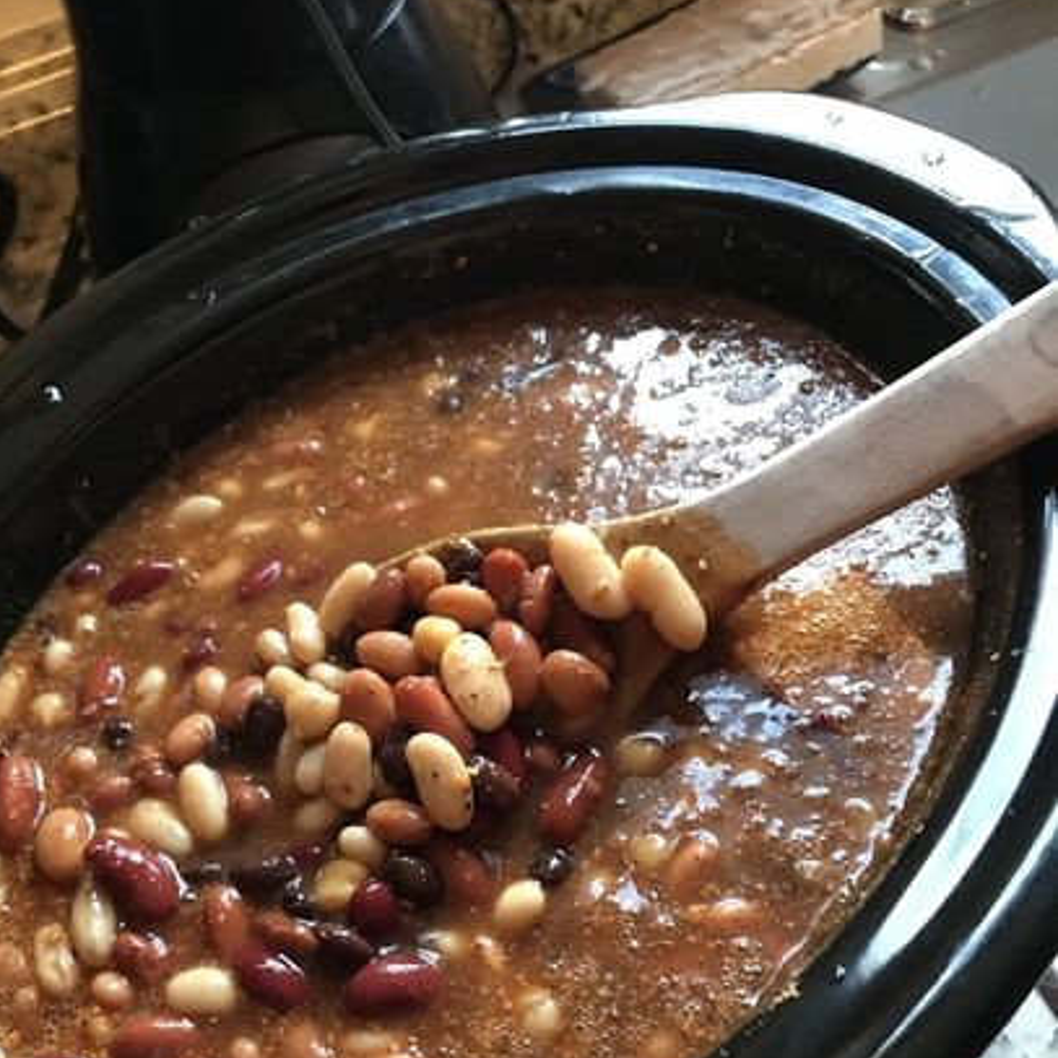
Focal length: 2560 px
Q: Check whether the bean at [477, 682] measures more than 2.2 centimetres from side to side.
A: no
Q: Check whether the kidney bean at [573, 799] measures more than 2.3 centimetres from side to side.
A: no
